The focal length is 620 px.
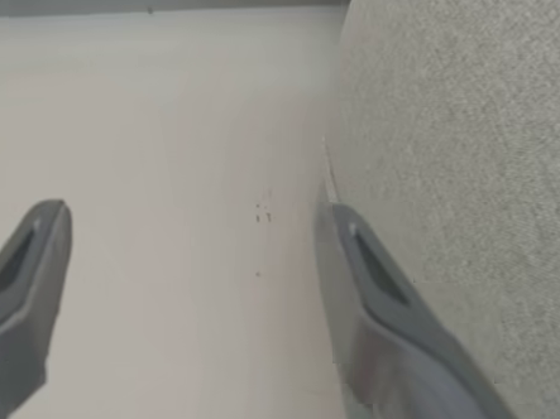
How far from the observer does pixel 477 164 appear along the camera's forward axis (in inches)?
8.16

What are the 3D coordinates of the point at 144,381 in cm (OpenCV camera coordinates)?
(-9.0, 11.5, 41.2)

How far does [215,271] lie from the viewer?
46.4 centimetres

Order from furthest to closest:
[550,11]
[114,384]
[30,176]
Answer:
[30,176]
[114,384]
[550,11]

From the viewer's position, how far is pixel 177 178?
0.507 meters

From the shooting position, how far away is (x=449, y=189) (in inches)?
8.67

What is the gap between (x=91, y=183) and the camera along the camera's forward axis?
49.5cm

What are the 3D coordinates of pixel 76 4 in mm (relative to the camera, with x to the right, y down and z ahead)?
(-213, -217, 620)

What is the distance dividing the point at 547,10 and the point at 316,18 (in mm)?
465

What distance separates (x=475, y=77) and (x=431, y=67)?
0.088 ft

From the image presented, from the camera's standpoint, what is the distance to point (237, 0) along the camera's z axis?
0.642 m

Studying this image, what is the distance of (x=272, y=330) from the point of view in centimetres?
44.4

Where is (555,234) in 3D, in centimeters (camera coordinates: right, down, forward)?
(7.0, 0.6, 17.5)

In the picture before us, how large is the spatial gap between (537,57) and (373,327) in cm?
13.4

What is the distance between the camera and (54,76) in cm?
55.9

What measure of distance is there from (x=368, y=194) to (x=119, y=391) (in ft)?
0.727

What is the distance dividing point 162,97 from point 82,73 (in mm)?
84

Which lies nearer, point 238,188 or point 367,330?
point 367,330

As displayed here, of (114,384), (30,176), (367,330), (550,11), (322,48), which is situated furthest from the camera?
(322,48)

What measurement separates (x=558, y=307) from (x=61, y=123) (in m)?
0.453

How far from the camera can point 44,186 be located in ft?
1.599

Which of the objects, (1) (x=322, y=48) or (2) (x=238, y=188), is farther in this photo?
(1) (x=322, y=48)

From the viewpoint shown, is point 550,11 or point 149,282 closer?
point 550,11
